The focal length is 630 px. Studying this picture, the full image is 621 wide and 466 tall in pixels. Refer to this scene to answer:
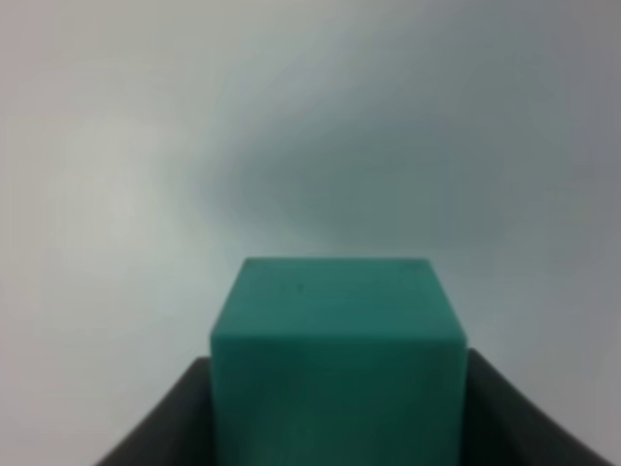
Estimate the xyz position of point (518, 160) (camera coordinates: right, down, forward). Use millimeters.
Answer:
(69, -24, 211)

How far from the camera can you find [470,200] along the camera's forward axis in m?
0.213

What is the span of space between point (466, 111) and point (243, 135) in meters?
0.073

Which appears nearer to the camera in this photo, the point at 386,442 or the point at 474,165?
the point at 386,442

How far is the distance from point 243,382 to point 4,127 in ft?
0.445

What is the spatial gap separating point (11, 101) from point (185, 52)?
0.184 ft

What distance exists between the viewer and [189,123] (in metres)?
0.201

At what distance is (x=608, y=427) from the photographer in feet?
0.293

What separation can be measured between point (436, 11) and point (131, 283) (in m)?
0.132

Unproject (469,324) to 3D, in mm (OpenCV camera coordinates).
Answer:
(56, 33, 223)

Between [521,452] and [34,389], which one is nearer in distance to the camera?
[521,452]

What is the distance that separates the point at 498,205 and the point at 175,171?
10.8 centimetres

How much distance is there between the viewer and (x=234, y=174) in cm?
20.6

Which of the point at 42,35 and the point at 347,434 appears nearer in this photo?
the point at 347,434

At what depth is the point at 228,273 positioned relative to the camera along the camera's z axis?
21.4 centimetres

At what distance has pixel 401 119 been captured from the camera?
0.671ft

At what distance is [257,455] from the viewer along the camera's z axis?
0.112 m

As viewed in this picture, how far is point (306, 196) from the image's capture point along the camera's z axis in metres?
0.210

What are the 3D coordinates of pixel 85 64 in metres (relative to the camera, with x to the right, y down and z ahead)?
(-0.069, -0.052, 0.195)

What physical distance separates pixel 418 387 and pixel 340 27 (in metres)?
0.125

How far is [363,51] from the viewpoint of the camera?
0.199m
